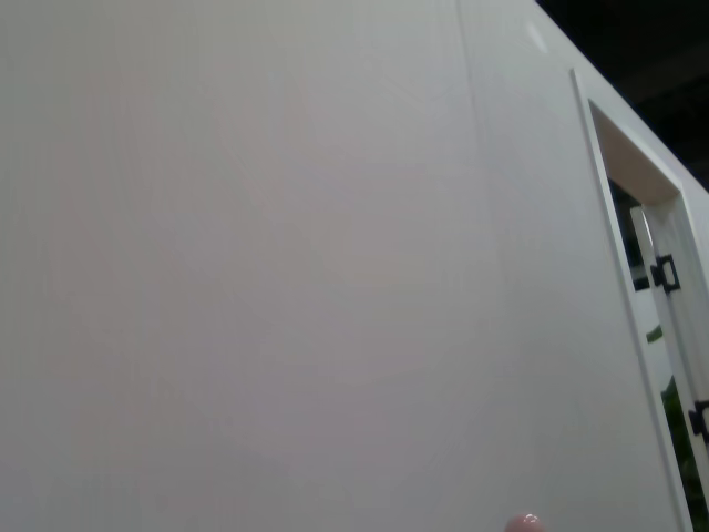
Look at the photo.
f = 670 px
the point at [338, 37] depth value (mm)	798
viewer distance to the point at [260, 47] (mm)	678
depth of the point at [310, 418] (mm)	610
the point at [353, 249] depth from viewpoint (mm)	719
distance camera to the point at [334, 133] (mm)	741
